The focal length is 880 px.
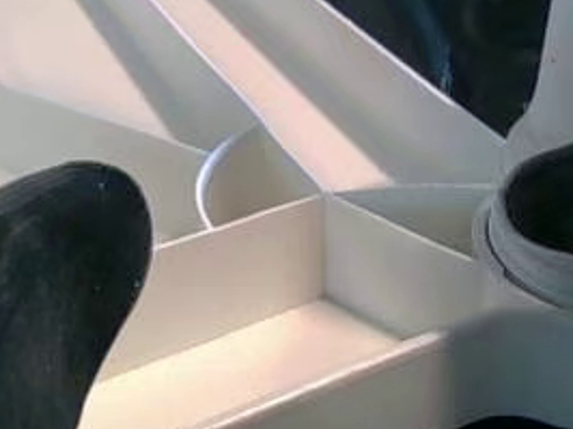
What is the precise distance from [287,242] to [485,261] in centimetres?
4.5

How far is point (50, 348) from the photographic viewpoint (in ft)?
0.264

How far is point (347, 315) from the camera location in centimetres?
20.8

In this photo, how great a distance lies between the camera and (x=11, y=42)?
0.314 metres

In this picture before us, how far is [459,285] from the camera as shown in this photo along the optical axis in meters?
0.193

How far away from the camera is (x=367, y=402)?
7.10 inches

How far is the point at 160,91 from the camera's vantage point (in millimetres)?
281

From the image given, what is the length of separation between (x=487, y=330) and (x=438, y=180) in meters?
0.063

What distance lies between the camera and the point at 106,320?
0.313ft

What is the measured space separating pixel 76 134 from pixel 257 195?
0.187ft

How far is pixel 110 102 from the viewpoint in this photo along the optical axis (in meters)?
0.280

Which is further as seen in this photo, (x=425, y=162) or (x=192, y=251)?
(x=425, y=162)

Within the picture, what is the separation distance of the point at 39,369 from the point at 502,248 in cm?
12.6

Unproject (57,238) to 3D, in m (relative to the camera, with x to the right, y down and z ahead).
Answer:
(-0.021, 0.002, 0.084)

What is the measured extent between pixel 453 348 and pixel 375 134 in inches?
3.66

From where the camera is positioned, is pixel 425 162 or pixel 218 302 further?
pixel 425 162

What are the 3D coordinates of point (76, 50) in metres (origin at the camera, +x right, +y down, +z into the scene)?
(-0.073, -0.058, 0.308)

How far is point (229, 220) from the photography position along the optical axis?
21.9cm

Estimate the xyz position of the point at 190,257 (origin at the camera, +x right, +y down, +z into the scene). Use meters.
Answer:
(-0.020, 0.009, 0.195)

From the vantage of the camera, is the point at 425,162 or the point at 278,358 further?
the point at 425,162

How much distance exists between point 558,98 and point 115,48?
0.599 ft
